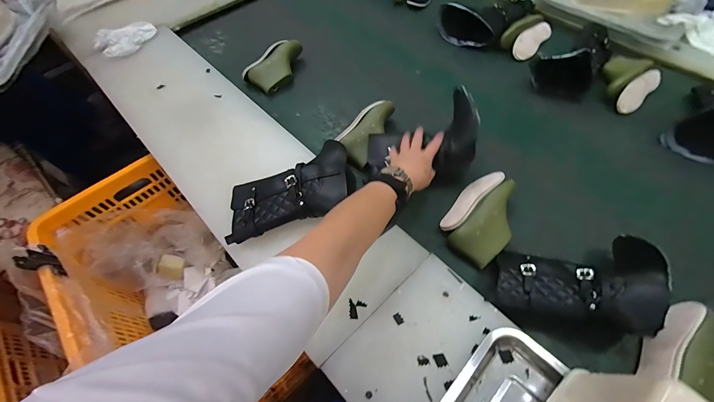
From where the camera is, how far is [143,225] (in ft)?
2.784

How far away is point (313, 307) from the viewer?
26.5 centimetres

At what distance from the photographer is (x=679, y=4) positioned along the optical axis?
880 millimetres

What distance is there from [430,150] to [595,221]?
0.352m

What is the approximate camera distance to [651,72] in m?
0.762

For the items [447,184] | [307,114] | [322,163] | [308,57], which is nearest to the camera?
[322,163]

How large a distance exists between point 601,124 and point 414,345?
0.648 metres

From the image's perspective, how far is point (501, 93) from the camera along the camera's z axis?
0.821 metres

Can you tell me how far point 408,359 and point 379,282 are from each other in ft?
0.383

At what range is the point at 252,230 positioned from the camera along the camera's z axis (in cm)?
53.4

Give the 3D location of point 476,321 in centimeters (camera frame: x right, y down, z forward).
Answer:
(17.9, 17.9, 46.5)

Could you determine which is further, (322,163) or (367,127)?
(367,127)

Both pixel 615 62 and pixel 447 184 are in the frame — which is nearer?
pixel 447 184

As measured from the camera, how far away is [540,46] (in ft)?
2.950

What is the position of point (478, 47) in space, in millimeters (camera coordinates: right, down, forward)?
(343, -433, 879)

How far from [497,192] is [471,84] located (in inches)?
16.40

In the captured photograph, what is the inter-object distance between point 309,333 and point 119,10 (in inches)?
47.72

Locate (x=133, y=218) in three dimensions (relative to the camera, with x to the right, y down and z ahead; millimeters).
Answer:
(-597, 48, 834)

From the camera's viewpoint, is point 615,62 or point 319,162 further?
point 615,62

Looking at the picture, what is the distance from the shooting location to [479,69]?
2.863ft

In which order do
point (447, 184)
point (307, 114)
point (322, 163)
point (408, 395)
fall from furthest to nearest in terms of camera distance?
point (307, 114)
point (447, 184)
point (322, 163)
point (408, 395)

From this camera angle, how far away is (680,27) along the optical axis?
0.807m

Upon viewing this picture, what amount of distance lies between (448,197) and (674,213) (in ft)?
1.408
